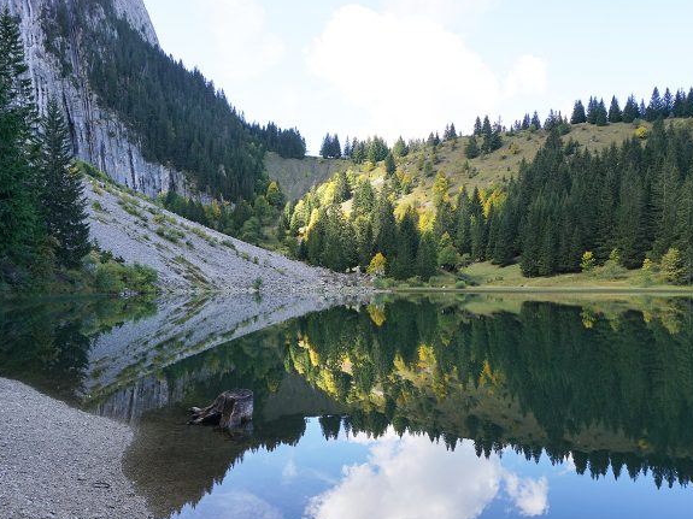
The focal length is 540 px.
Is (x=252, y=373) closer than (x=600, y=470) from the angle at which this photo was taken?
No

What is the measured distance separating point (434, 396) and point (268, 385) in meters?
7.15

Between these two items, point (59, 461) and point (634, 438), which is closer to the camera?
point (59, 461)

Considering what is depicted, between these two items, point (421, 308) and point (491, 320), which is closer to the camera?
point (491, 320)

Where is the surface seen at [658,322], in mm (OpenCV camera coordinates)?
(24918, 5015, 42843)

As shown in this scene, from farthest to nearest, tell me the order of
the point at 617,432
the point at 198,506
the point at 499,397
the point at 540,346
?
the point at 540,346
the point at 499,397
the point at 617,432
the point at 198,506

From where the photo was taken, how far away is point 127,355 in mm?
27946

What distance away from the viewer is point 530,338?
35.1 meters

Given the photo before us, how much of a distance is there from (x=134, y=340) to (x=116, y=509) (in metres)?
25.1

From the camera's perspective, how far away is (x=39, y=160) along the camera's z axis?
6685 cm

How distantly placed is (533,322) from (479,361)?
19.7 meters

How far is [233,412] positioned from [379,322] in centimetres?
3307

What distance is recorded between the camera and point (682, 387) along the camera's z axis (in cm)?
2091

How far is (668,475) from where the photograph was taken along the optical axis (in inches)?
509

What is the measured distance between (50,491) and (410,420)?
37.8 feet

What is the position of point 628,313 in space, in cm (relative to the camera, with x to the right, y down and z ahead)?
(2660, 513, 5065)

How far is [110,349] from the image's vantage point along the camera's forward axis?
1163 inches

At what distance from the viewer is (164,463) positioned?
13.2 m

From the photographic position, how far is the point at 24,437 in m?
12.9

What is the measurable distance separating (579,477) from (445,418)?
5923mm

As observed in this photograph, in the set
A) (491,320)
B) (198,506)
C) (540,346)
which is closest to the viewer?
(198,506)

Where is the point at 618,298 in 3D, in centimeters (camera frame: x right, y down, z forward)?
(3838, 546, 7574)

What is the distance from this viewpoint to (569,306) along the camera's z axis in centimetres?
6162
